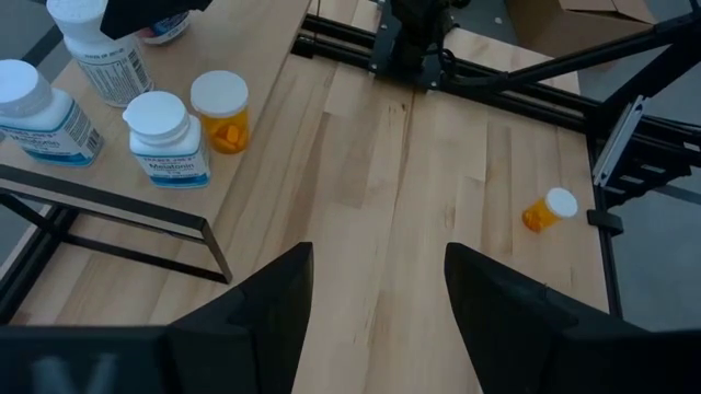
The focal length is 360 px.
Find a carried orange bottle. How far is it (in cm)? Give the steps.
Position in the image: (220, 89)
Edges: (218, 70), (221, 152)
Size in the image = sqrt((221 - 218)^2 + (152 - 70)^2) = 82 px
Physical size: about 7.2 cm
Distance from the camera = focal length * physical size / size in the image = 360 * 7.2 / 82 = 31.6 cm
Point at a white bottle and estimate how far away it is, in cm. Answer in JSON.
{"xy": [45, 122], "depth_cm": 25.6}
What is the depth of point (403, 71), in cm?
60.5
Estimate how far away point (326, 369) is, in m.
0.408
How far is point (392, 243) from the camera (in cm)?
49.2
